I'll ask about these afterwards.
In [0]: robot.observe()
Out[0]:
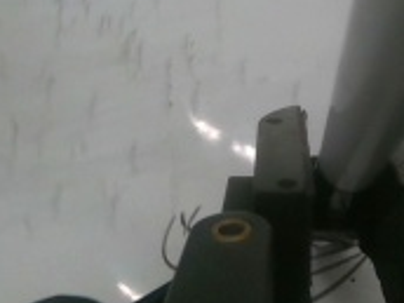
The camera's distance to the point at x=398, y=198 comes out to 7.6 centimetres.
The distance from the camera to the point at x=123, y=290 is 13.7 centimetres.
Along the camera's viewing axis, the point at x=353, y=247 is 9.8 centimetres out.
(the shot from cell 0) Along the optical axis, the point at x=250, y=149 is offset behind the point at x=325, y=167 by 4.5 centimetres.
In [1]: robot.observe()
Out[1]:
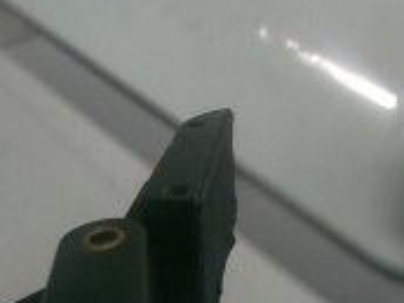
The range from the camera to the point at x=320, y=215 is 17.9 centimetres.
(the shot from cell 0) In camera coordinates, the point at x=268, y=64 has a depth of 13.8 centimetres.
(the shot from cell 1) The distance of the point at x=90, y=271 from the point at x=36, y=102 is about 23.3 centimetres.
